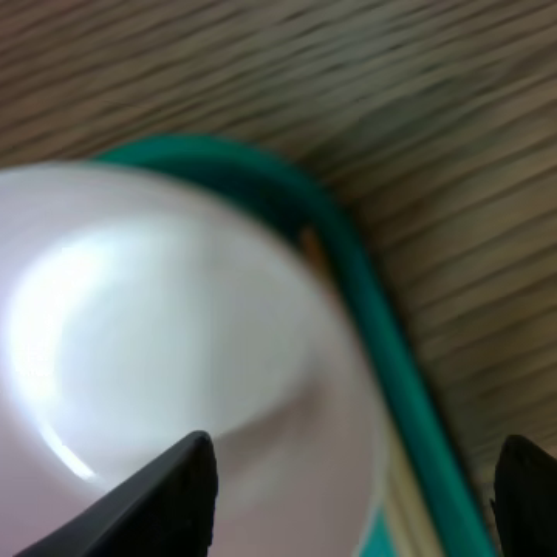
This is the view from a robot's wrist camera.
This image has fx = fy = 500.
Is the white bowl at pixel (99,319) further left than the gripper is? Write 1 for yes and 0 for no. 1
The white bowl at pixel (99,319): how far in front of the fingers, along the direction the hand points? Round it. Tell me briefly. Still 5 cm.
